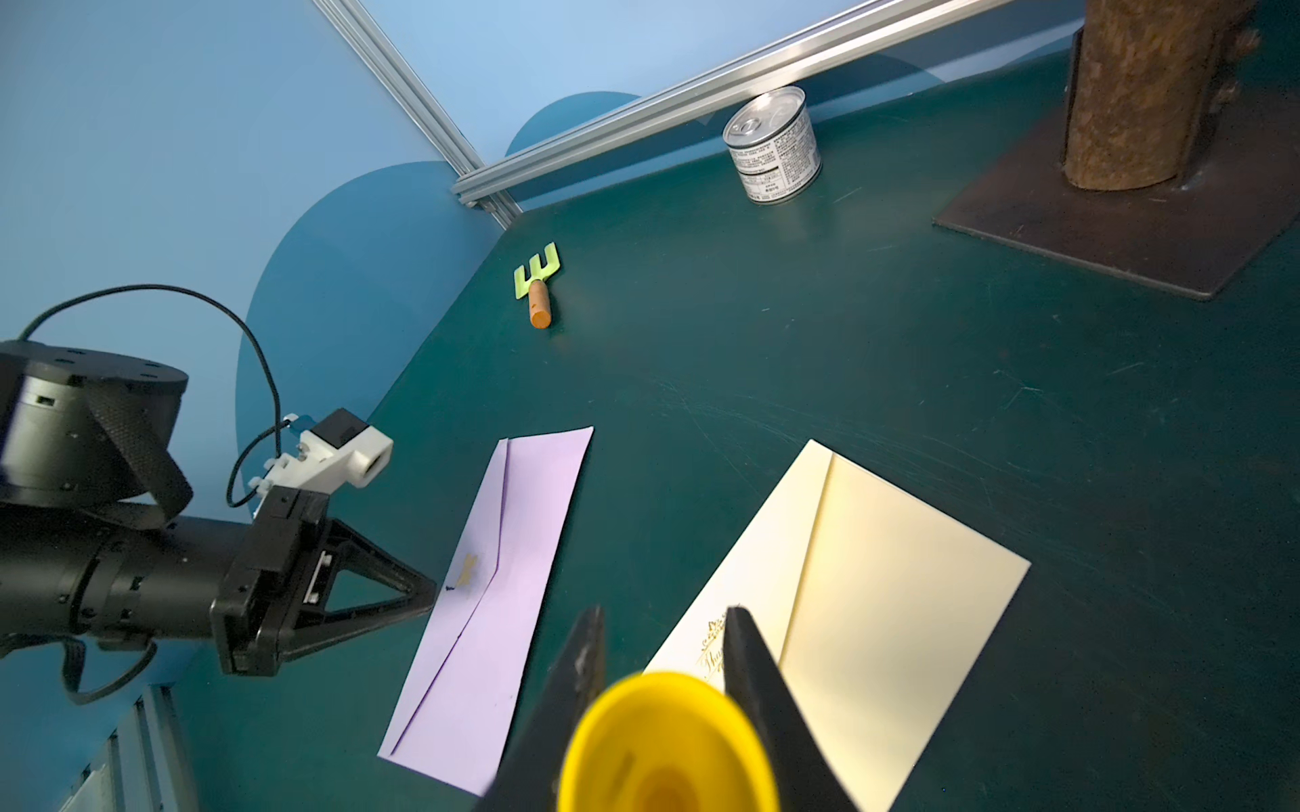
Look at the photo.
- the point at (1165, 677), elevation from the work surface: 0 centimeters
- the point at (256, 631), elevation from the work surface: 12 centimeters
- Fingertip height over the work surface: 16 centimeters
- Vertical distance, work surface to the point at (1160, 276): 0 centimeters
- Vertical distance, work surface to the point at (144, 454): 20 centimeters
